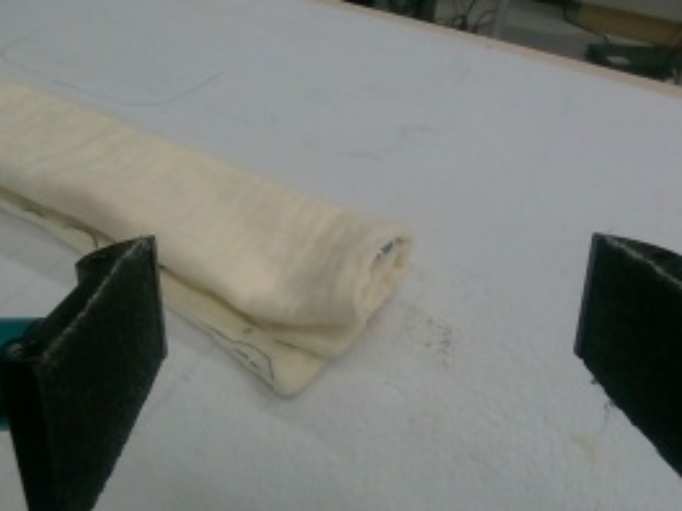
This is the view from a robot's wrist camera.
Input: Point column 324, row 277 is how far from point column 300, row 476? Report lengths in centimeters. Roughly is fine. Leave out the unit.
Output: 6
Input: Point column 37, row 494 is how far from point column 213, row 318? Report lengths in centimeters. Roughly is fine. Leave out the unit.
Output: 14
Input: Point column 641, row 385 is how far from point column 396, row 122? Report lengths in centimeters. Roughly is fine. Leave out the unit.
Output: 27
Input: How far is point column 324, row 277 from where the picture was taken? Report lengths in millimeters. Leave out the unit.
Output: 195
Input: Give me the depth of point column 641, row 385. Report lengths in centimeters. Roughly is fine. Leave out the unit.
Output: 9
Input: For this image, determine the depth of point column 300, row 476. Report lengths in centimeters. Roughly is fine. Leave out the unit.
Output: 17
